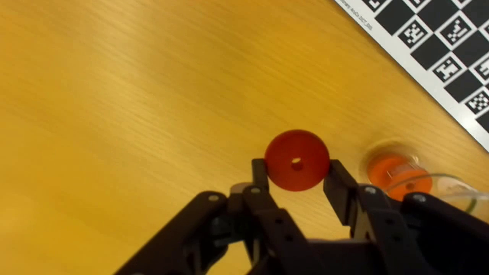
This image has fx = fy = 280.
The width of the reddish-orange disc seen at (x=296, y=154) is 3.4 centimeters.
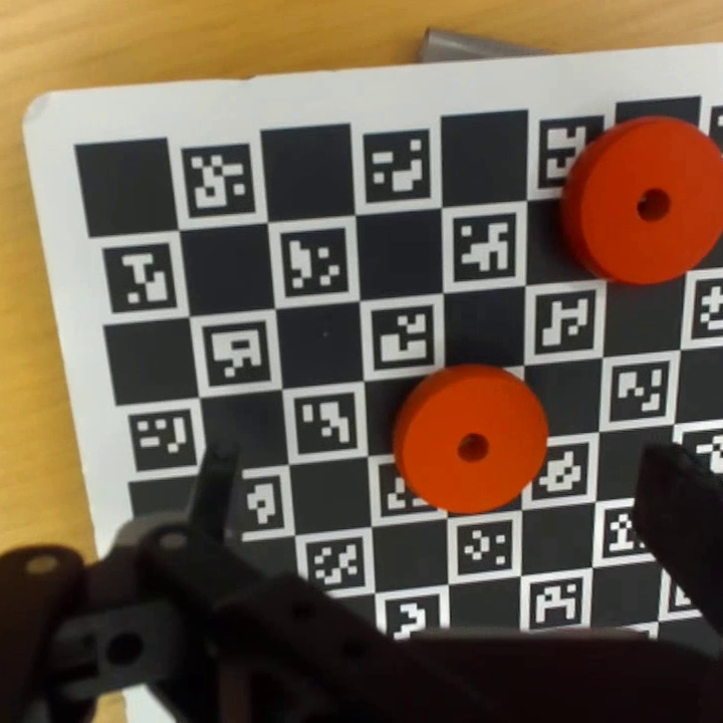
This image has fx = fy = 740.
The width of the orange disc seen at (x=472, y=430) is 3.6 centimeters.
